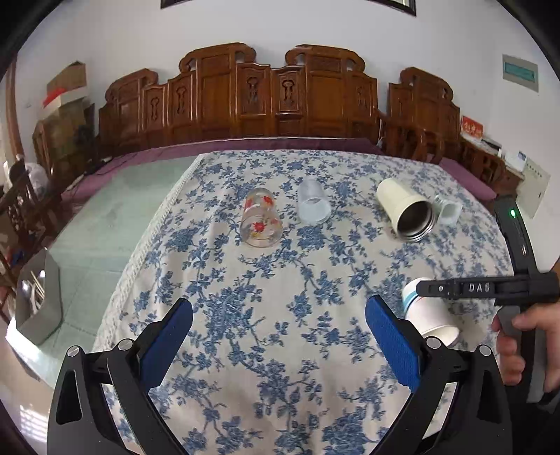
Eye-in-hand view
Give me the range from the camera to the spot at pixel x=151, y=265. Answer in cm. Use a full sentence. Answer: From the lens, the spot at pixel x=151, y=265 is about 31.7 centimeters away.
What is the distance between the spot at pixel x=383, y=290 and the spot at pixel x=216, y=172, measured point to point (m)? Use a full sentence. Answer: From the spot at pixel x=383, y=290 to the spot at pixel x=216, y=172 it is 0.514 meters.
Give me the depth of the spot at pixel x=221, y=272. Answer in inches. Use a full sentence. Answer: From the viewpoint of this photo, the spot at pixel x=221, y=272 is 12.4 inches away.
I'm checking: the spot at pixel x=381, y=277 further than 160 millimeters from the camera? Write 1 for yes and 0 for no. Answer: 1
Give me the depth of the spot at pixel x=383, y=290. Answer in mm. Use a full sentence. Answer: From where the picture was taken, the spot at pixel x=383, y=290 is about 285 millimeters away.
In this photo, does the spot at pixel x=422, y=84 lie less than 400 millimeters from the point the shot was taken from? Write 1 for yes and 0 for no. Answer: 0
